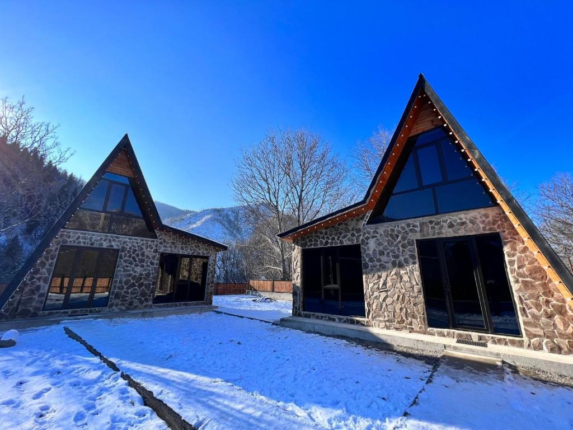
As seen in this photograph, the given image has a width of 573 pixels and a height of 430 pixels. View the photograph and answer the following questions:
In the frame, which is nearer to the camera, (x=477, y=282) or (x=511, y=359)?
(x=511, y=359)

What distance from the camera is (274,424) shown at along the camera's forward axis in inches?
106

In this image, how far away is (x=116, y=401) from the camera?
3.14 meters

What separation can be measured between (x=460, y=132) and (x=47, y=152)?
23.3 metres

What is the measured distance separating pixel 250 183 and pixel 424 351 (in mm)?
18423

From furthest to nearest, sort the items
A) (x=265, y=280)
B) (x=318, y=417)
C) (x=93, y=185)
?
(x=265, y=280) > (x=93, y=185) > (x=318, y=417)

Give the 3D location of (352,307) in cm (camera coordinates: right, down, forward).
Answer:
(204, 286, 737)

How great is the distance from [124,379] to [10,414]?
1211 millimetres

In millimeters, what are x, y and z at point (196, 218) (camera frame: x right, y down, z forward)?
(-25534, 1034, 67438)

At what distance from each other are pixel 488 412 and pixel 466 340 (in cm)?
290

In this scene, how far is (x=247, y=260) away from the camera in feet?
97.8

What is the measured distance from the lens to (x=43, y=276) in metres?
7.86

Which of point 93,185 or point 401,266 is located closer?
point 401,266

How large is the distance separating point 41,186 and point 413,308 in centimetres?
2419

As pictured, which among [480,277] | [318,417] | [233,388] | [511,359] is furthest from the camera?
[480,277]

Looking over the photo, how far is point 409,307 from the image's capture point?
6176 millimetres

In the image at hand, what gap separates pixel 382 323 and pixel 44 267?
10855mm

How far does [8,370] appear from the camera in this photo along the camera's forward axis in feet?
13.2

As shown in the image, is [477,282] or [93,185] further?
[93,185]

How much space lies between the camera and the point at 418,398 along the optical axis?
331cm

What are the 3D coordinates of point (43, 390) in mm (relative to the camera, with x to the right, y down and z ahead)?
(-3521, 2541, 3436)

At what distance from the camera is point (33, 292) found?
300 inches

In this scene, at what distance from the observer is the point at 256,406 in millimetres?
3053
